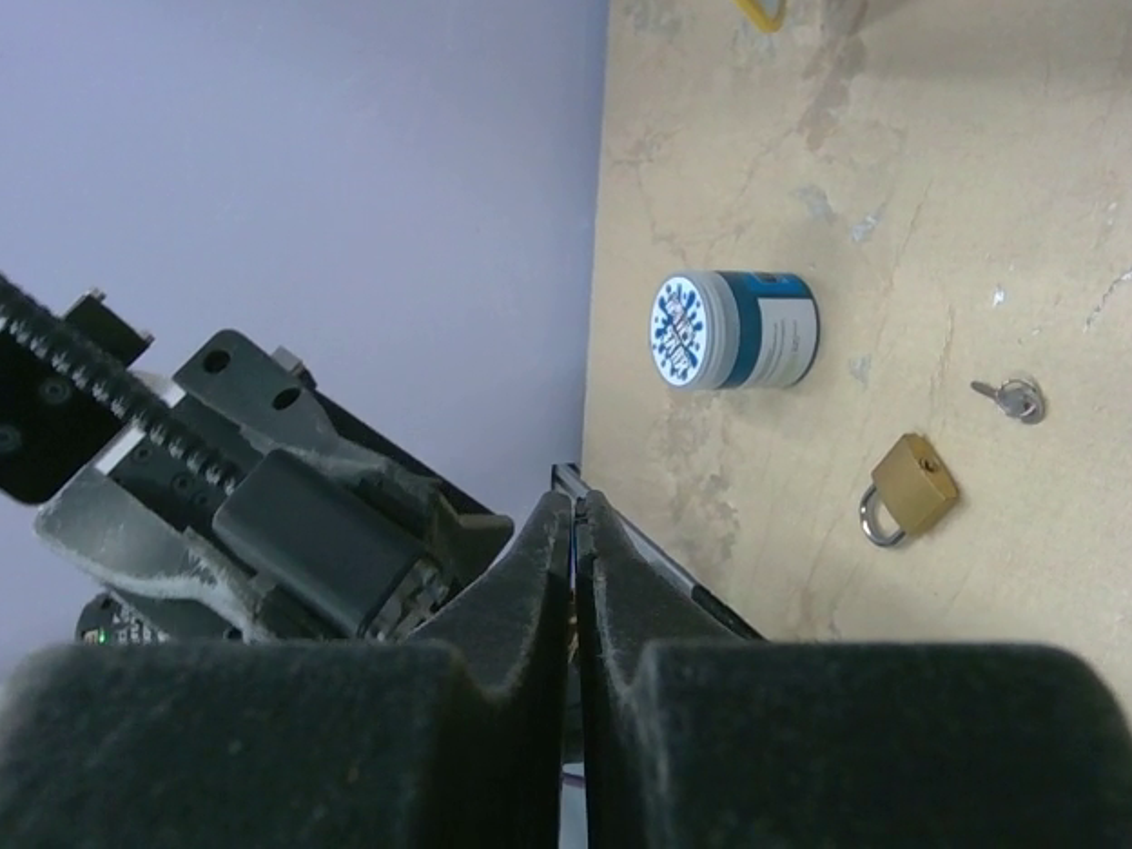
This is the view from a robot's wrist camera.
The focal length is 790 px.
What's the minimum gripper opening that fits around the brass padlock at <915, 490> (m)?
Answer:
0.036 m
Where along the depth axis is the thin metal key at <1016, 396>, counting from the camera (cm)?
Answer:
31.3 cm
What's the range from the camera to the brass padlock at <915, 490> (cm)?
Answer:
35.1 cm
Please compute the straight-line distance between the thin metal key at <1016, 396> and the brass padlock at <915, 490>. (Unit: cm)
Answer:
6.1 cm
